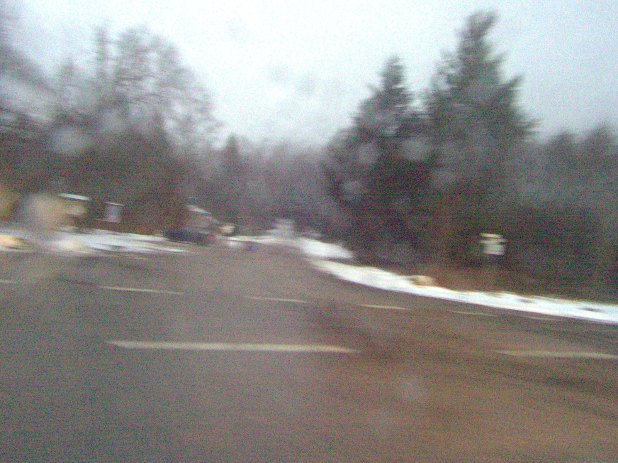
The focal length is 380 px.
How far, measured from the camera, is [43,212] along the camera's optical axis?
23.2 metres

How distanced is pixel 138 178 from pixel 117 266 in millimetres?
20495

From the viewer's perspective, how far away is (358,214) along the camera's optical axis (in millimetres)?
29816

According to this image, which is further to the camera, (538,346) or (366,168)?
(366,168)

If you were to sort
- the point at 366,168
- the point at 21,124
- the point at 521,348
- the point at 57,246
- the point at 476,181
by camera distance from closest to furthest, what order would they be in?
the point at 521,348
the point at 57,246
the point at 21,124
the point at 476,181
the point at 366,168

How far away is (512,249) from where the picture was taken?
107ft

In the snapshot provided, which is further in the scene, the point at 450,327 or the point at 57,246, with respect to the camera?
the point at 57,246

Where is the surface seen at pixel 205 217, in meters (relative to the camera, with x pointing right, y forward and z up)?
(-9.61, 35.28, 1.22)

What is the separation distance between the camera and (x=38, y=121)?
56.4 ft

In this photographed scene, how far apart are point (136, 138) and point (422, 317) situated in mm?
23569

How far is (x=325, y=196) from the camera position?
3457 centimetres

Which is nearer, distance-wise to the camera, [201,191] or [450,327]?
[450,327]

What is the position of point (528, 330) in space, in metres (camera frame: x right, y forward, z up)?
(5.17, 8.99, -2.26)

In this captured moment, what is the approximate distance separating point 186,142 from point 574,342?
31.8 m

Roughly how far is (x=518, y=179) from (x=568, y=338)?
26.7 meters

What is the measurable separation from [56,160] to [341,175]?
22478 millimetres

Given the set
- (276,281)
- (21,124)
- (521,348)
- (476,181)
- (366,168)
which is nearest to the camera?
(521,348)

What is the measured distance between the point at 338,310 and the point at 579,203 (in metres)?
25.7

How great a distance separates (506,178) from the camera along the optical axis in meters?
27.2

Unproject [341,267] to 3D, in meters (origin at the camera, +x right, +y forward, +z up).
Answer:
(2.26, 26.33, -2.40)

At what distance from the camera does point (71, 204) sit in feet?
78.9

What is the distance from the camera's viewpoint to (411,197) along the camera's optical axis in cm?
3324

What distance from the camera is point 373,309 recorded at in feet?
30.3
